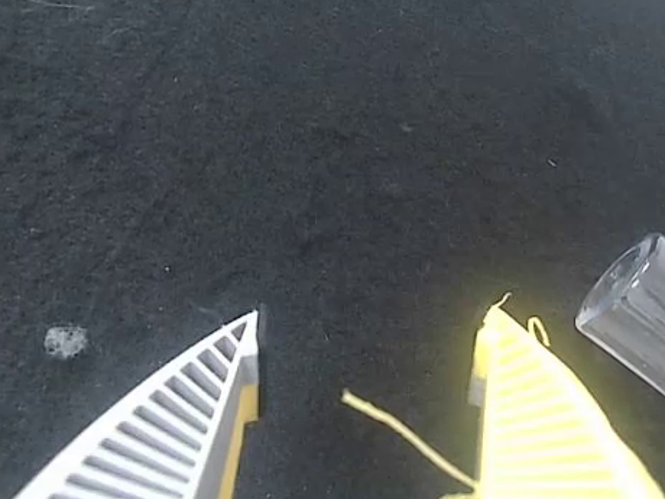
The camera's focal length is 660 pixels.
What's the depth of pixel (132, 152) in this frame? 23.1 cm.
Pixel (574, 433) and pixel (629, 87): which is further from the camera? Pixel (629, 87).
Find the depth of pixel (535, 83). 30.3 cm.
